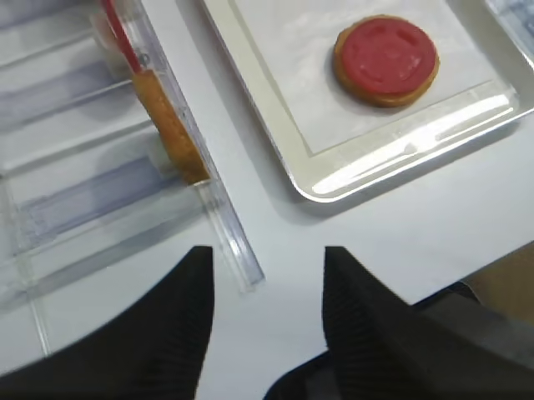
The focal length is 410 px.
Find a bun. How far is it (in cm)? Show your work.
Location: (386, 56)
Edge pixels: (338, 37), (430, 84)
Span in pixels = sqrt((430 - 338)^2 + (84 - 37)^2) = 103 px
Physical span ≈ 9.6 cm
Distance from the camera = focal length * physical span / span in pixels = 410 * 9.6 / 103 = 38.2 cm
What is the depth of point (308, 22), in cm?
42.0
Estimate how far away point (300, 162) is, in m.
0.368
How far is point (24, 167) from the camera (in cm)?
36.9
